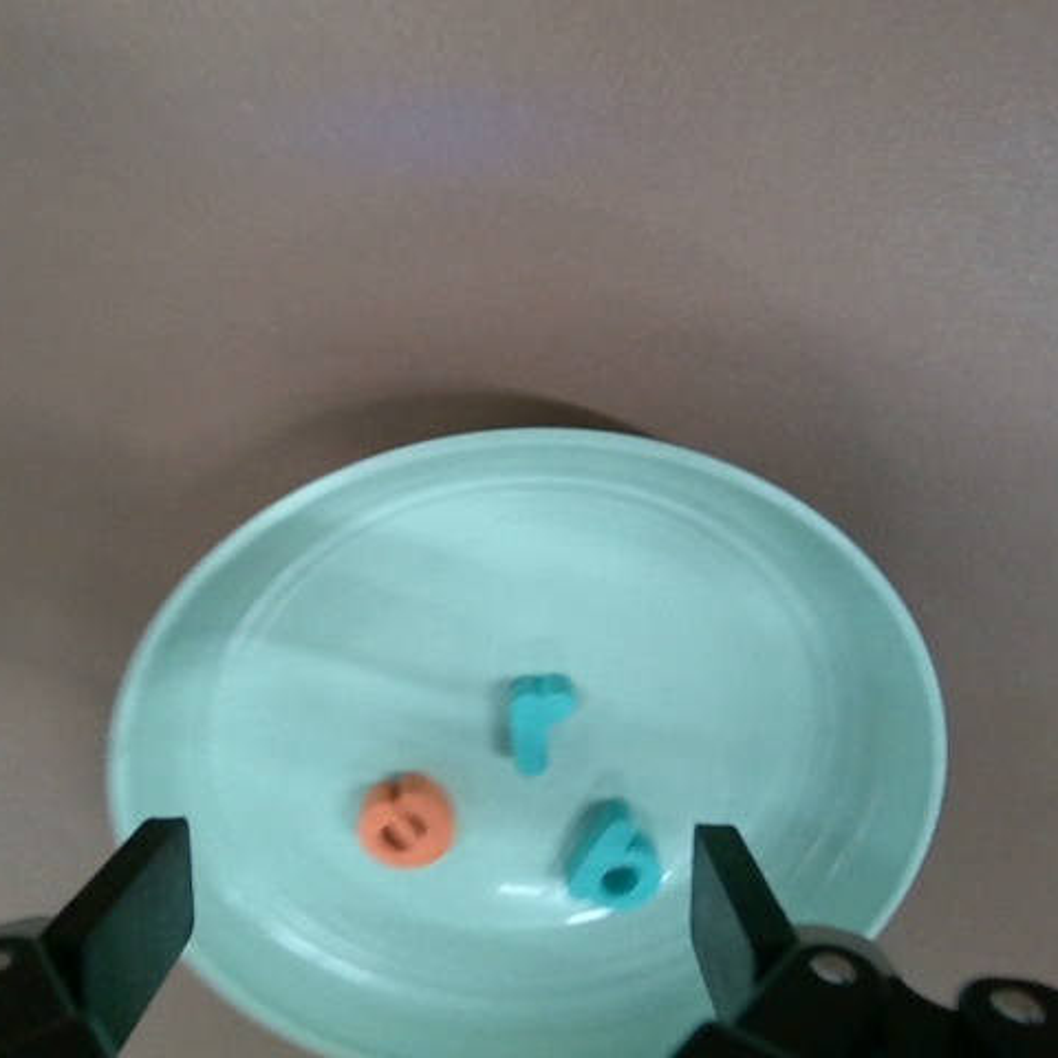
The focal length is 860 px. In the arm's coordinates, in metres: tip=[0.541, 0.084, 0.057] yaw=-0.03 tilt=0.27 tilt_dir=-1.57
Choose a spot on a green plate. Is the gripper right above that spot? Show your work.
Green plate: at (765, 574)
Spot straight below the gripper: (458, 685)
Offset right in the picture ≈ 0.073 m
Offset up in the picture ≈ 0.032 m
Picture right, in the arm's axes = (cos(yaw), sin(yaw)) = (cos(-0.03), sin(-0.03)) = (1.000, -0.030)
Picture up, in the arm's axes = (-sin(yaw), cos(yaw)) = (0.030, 1.000)
Move = offset right * picture right + offset up * picture up = 0.073 * (1.000, -0.030) + 0.032 * (0.030, 1.000) = (0.074, 0.030) m
Goal = tip + move = (0.541, 0.084) + (0.074, 0.030) = (0.615, 0.114) m
Distance to move = sqrt(0.074^2 + 0.030^2) = 0.080 m
Lined up (within 0.02 m)? 0.080 >= 0.02, so no
